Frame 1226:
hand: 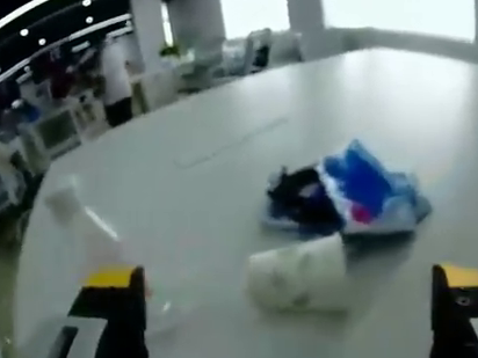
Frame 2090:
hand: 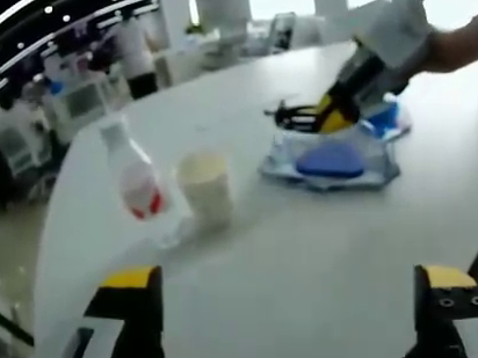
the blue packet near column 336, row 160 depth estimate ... 366 mm
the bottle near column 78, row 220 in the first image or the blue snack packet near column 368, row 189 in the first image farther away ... the bottle
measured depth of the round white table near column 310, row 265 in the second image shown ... 250 mm
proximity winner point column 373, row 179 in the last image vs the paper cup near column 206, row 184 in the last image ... the paper cup near column 206, row 184 in the last image
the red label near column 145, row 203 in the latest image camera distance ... 264 mm
